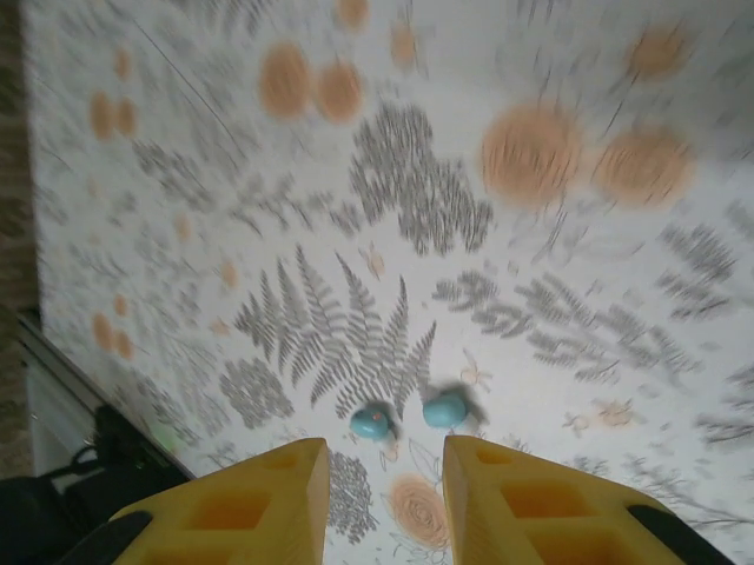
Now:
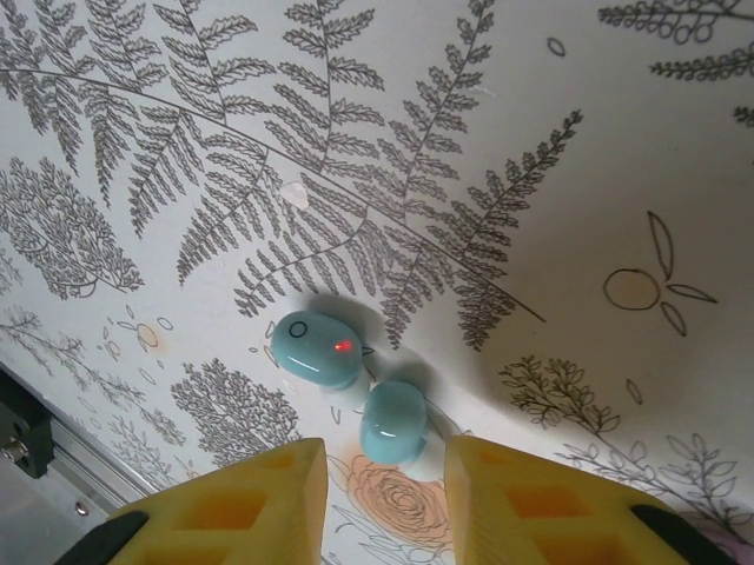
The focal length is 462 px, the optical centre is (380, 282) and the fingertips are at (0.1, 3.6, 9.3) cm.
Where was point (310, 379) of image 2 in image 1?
[366, 434]
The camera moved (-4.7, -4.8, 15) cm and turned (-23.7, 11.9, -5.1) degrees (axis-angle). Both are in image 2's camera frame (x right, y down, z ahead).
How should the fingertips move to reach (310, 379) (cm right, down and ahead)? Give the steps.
Match in image 1: (366, 434)
Lens distortion: small
Without the rotation = (366, 434) rotated by (23.7, -11.9, 5.1) degrees = (265, 233)
Shift in y = 233 − 379 = -146 px
Pixels from centre = 233 − 282 = -49 px
Depth = (focal length × move down − pixels from centre × move ahead) ÷ shift = (462 × (-4.8) − (-49) × 15) ÷ (-146) = (-2217.6 − (-735)) ÷ (-146) = -1482.6 ÷ (-146) = 10.2 cm
Right of the camera = (x − centre x) × depth ÷ focal length = (310 − 380) × 10.2 ÷ 462 = -1.5 cm
Down from the camera = (y − centre y) × depth ÷ focal length = (379 − 282) × 10.2 ÷ 462 = 2.1 cm
Offset = (right, down, depth) − fingertips = (-1.5, 2.1, 10.2) − (0.1, 3.6, 9.3) = (-1.6, -1.5, 0.9) cm
If I closed now, would that point be between the fingertips? maybe
